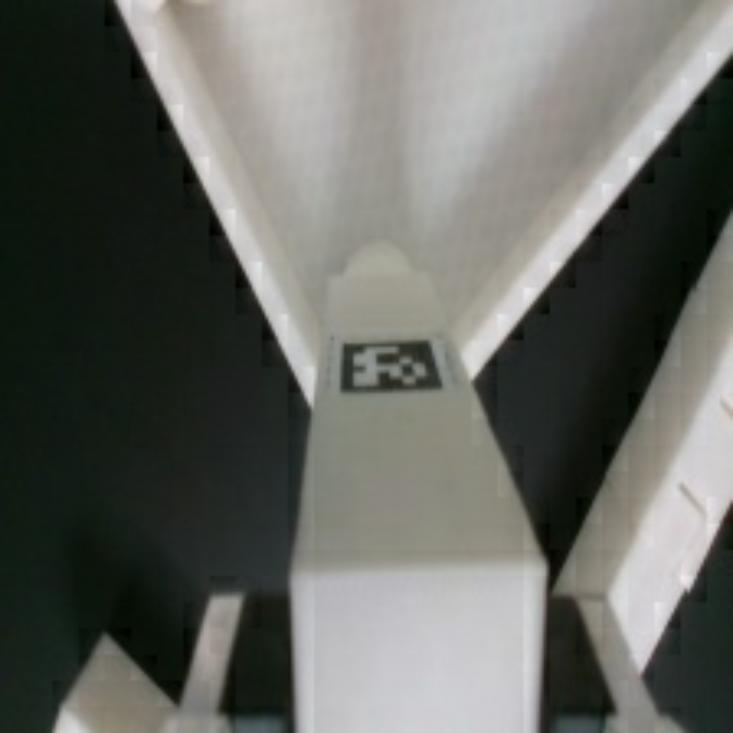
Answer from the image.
- the point at <34, 577> camera range: 227 mm
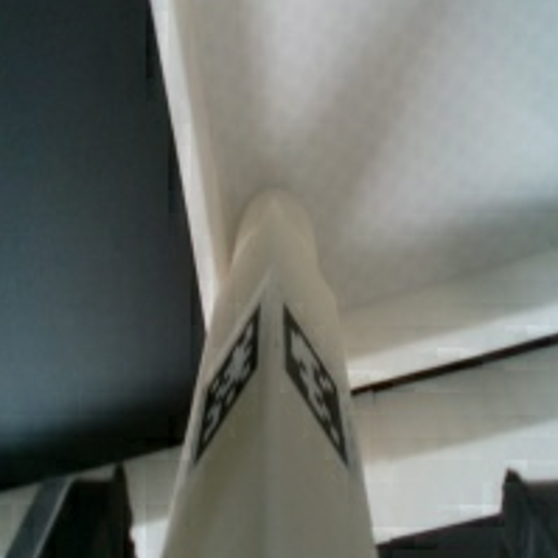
- the point at <113, 357> camera range: 196 mm
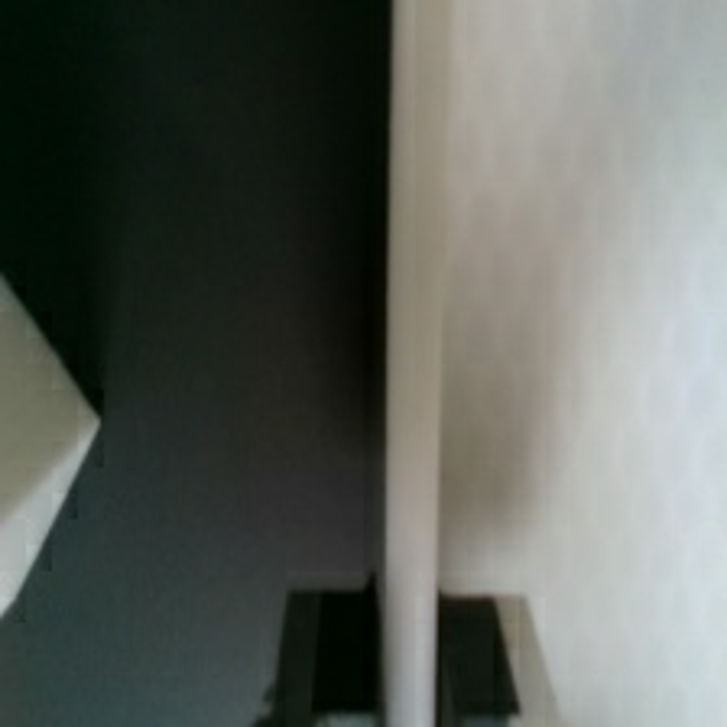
- the point at <251, 108> camera range: 90 mm
